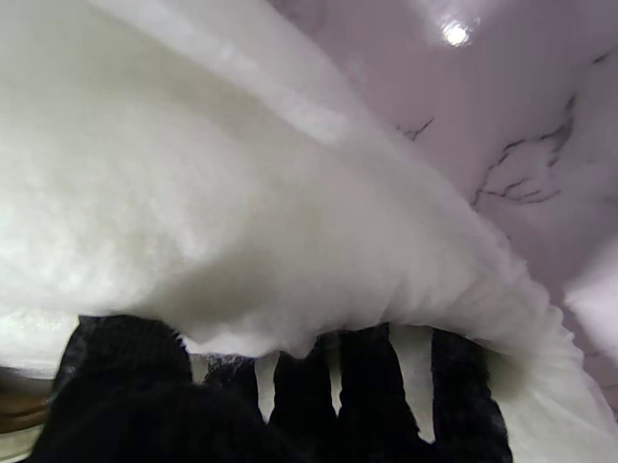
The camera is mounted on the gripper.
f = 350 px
true distance the spot at pixel <359, 177> to the spot at pixel <106, 344> = 0.067 meters.
the spot at pixel <241, 107> range from camera = 0.085 meters.
depth at the spot at pixel <254, 153> = 0.082 meters.
